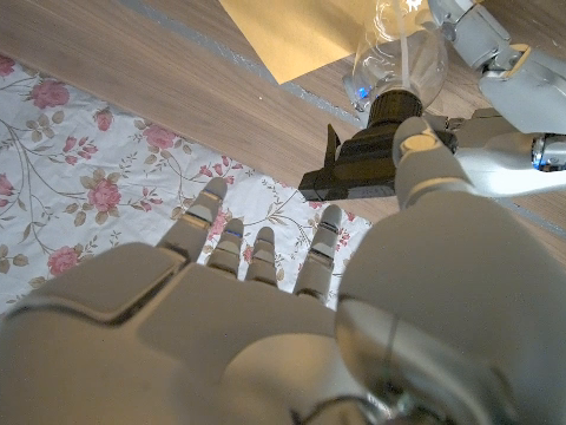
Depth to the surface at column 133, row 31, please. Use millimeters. Its depth is about 374 mm.
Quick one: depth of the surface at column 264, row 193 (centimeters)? Maybe 61.9 cm.
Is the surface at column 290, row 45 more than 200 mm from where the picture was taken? yes
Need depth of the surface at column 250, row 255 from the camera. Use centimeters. About 57.9 cm.
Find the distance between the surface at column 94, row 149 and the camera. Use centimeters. Roughly 53.4 cm from the viewpoint.
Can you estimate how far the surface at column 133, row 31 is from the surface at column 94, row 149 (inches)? Estimated: 10.2 in.
